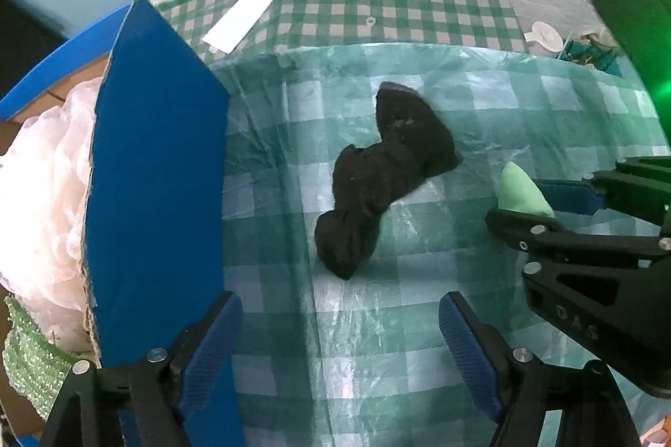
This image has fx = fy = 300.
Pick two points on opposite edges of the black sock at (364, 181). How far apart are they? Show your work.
Physical span ≈ 9.5 cm
Opposite edges: (314, 234), (433, 110)
Span in pixels = √((433 - 314)² + (234 - 110)²) = 172 px
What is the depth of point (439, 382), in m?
0.158
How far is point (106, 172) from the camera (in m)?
0.080
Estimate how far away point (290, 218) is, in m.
0.179
